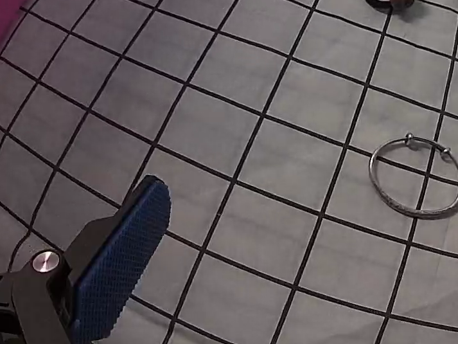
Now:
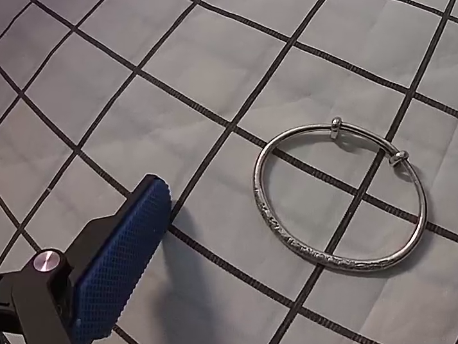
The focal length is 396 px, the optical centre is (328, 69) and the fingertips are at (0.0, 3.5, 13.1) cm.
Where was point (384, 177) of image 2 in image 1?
[437, 165]
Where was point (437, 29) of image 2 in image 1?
[450, 68]
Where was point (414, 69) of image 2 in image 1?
[441, 97]
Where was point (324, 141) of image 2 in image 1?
[402, 147]
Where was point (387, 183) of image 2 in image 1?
[439, 169]
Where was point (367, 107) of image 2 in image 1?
[421, 123]
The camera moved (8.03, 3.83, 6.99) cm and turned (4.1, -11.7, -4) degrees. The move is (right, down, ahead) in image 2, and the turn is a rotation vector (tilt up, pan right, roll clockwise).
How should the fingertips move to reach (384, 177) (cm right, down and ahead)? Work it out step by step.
Match in image 1: (437, 165)
Lens distortion: small
Corrected for the turn = (437, 165) rotated by (-4.1, 11.7, 4) degrees = (525, 216)
Disparity in x = 525 - 384 = 141 px
Pixels from centre = 525 - 328 = 197 px
Depth = (focal length * move right - pixels from centre * move ahead) / disparity = (396 * 8.03 - 197 * 6.99) / 141 = (3179.88 - 1377.03) / 141 = 1802.85 / 141 = 12.8 cm
Right of the camera = (x - centre x) * depth / focal length = (384 - 328) * 12.8 / 396 = 1.8 cm
Down from the camera = (y - centre y) * depth / focal length = (177 - 69) * 12.8 / 396 = 3.5 cm
From the fingertips = (right, down, depth) - fingertips = (1.8, 3.5, 12.8) - (0.0, 3.5, 13.1) = (1.8, 0.0, -0.3) cm
Would the fingertips close on that exact spot? yes
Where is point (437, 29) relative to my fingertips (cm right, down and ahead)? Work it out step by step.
Match in image 1: (450, 68)
Lens distortion: small
Corrected for the turn = (450, 68) rotated by (-4.1, 11.7, 4) degrees = (545, 110)
Disparity in x = 545 - 437 = 108 px
Pixels from centre = 545 - 328 = 217 px
Depth = (focal length * move right - pixels from centre * move ahead) / disparity = (396 * 8.03 - 217 * 6.99) / 108 = (3179.88 - 1516.83) / 108 = 1663.05 / 108 = 15.4 cm
Right of the camera: about 4.4 cm
Down from the camera: about -1.6 cm
From the fingertips = (right, down, depth) - fingertips = (4.4, -1.6, 15.4) - (0.0, 3.5, 13.1) = (4.4, -5.1, 2.3) cm
Would the fingertips close on that exact spot? no
